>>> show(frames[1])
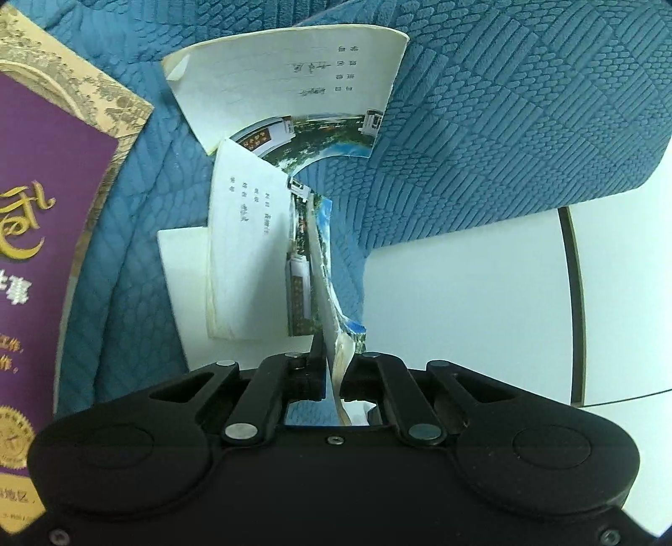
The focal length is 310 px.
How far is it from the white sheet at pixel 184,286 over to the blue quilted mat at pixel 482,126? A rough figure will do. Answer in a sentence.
It comes to 324 mm.

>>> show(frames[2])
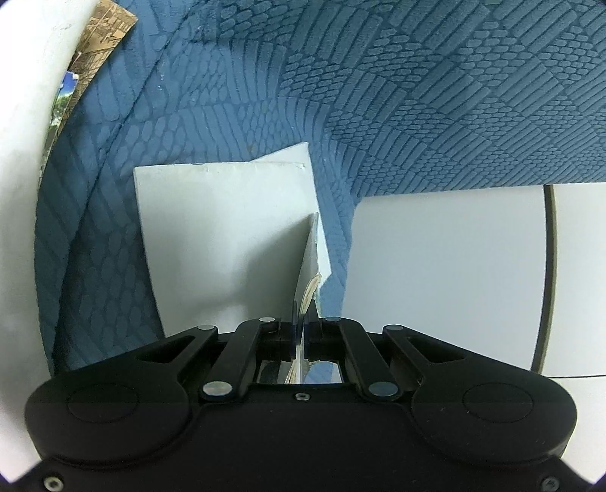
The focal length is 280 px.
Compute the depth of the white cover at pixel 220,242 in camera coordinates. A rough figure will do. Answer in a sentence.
The depth is 200 mm.

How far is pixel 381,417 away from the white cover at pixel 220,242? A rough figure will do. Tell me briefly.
Around 173 mm, point to point.

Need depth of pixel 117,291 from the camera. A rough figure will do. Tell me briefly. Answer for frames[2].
Roughly 132 mm.

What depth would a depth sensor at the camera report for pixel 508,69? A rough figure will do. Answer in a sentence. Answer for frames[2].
The camera is 166 mm from pixel 508,69.

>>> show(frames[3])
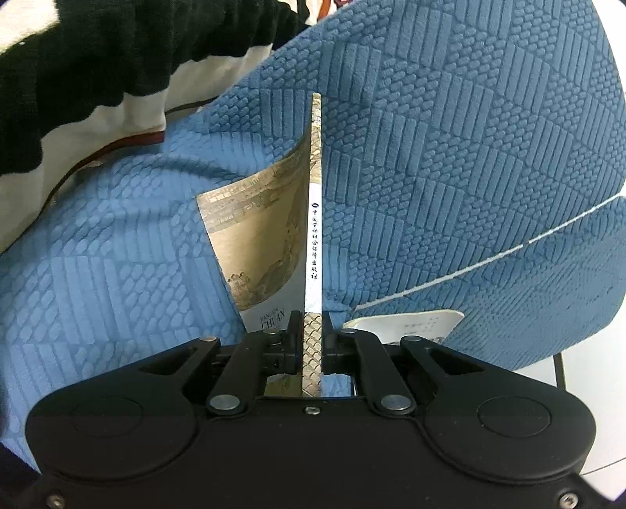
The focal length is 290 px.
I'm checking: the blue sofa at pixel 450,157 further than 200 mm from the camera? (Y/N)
Y

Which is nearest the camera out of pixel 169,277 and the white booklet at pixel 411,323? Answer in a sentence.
It looks like pixel 169,277 is nearer.

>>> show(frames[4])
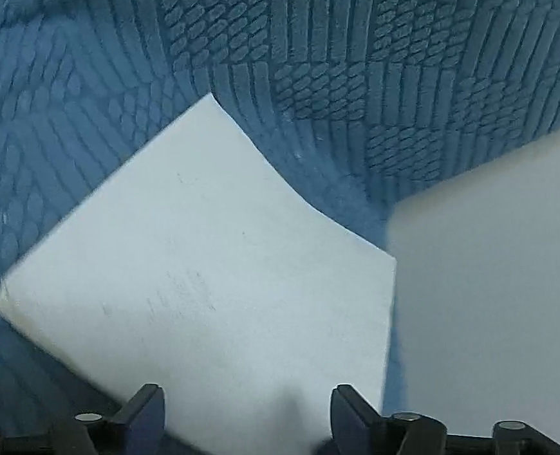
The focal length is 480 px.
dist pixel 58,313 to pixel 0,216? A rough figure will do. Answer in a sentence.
The distance is about 46 mm.

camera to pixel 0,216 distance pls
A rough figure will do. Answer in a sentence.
I'd estimate 164 mm.

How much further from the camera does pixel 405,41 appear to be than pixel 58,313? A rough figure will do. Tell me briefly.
Roughly 107 mm farther from the camera.

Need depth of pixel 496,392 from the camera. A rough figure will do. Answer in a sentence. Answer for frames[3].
The depth is 56 mm.

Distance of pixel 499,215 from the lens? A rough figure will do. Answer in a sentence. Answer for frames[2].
I'd say 398 mm.

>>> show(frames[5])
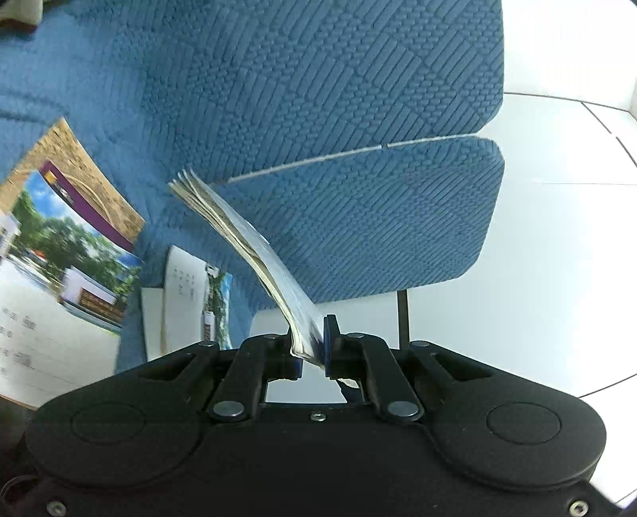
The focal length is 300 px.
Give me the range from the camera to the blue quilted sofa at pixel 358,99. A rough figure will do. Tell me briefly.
About 352 mm.

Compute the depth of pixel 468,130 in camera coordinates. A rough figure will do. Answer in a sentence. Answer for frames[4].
It's roughly 331 mm from the lens.

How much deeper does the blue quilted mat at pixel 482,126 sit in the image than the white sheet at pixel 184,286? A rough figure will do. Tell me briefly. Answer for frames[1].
Around 63 mm deeper.

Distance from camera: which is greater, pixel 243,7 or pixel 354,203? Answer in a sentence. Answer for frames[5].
That's pixel 354,203.

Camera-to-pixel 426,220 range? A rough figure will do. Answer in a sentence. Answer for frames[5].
I'd estimate 480 mm.

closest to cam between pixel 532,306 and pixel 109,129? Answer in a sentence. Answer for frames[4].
The closer one is pixel 109,129.

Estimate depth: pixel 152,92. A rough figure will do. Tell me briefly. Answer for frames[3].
Close to 175 mm.

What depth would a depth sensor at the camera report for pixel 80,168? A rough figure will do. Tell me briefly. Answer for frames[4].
Maybe 203 mm.

